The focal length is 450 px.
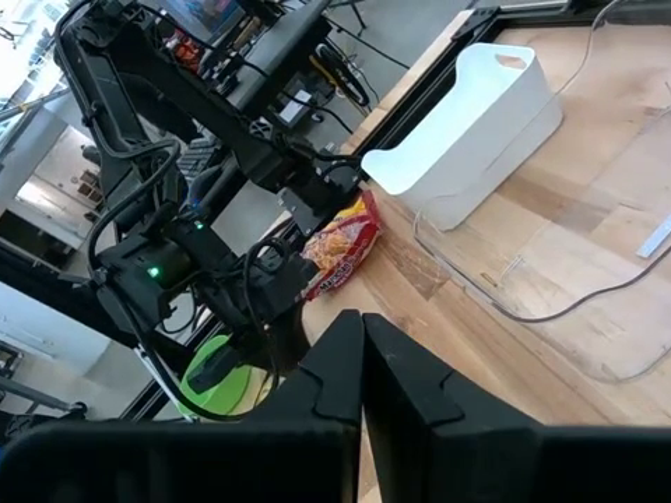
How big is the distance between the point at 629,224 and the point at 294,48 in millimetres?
935

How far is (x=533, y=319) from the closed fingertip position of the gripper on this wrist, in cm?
30.8

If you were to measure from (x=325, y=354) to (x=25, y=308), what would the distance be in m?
4.563

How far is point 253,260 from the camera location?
44.2 centimetres

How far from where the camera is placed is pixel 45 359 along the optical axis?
4024 mm

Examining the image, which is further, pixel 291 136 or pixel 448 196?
pixel 291 136

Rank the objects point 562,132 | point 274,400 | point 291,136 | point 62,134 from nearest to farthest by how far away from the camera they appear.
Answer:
point 274,400, point 562,132, point 291,136, point 62,134

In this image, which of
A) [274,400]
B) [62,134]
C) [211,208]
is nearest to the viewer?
[274,400]

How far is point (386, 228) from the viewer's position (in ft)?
1.975

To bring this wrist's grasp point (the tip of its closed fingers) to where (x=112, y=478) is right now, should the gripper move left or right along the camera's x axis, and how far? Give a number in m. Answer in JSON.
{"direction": "left", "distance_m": 0.024}

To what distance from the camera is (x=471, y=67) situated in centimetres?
53.8

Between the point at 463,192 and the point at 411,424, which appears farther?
the point at 463,192

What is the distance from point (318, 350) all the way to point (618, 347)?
0.310 m

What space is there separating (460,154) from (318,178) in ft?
0.957

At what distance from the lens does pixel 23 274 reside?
2.010 feet

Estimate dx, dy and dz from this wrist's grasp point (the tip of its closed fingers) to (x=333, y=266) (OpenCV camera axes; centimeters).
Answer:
(-1.0, -0.1, 47.1)

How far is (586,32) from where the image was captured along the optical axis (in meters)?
0.534

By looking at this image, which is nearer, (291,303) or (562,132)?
(291,303)

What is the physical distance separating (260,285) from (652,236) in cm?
31.8

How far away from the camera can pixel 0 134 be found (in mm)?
3959

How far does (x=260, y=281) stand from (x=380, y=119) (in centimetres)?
45.7

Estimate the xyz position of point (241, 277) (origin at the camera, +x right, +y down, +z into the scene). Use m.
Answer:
(-0.090, 0.025, 0.431)

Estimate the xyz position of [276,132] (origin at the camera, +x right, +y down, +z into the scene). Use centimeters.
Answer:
(-8.6, -17.2, 65.0)

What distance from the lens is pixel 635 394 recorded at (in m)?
0.292

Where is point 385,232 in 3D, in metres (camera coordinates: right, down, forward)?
(0.064, -0.025, 0.598)

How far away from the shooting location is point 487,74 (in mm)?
519

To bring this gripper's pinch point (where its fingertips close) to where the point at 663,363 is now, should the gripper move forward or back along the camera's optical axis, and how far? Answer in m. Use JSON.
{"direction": "forward", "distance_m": 0.182}
